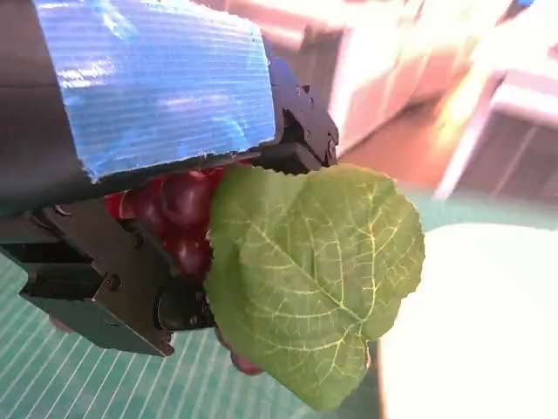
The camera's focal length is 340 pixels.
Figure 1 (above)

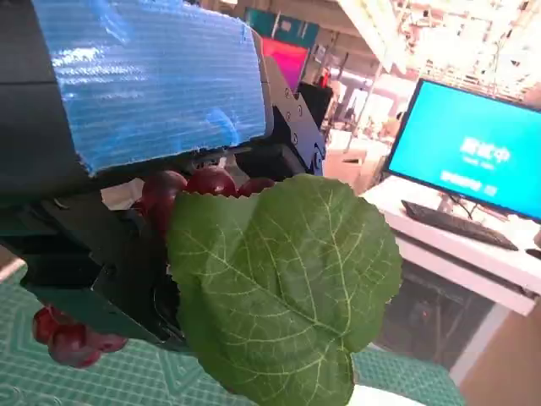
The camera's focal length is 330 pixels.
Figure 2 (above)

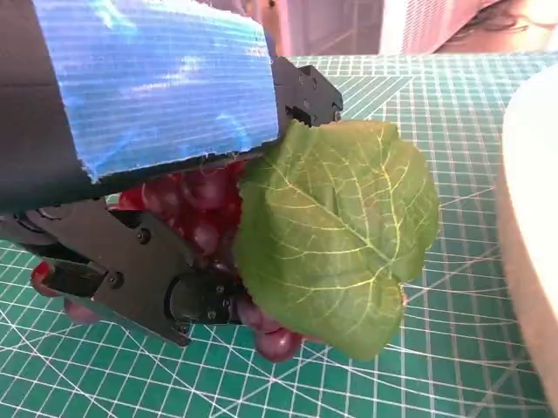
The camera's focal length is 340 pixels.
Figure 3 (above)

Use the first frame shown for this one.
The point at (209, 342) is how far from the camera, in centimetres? Around 21.5 cm
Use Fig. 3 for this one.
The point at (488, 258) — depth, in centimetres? Around 15.8 cm
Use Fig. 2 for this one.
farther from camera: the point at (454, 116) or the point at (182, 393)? The point at (454, 116)
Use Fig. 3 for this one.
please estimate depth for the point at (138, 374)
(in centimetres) Around 13.5 cm
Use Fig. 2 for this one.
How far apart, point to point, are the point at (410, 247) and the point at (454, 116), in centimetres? Around 51.5 cm
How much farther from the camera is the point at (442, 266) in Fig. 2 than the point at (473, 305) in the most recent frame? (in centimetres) 102.8 cm
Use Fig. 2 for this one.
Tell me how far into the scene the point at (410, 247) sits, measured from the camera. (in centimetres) Around 120.2 cm
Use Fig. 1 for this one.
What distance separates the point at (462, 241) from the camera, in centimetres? Around 25.2 cm
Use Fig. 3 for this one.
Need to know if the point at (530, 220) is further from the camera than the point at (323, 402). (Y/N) N
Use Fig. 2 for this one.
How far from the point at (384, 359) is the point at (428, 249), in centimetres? Around 83.2 cm
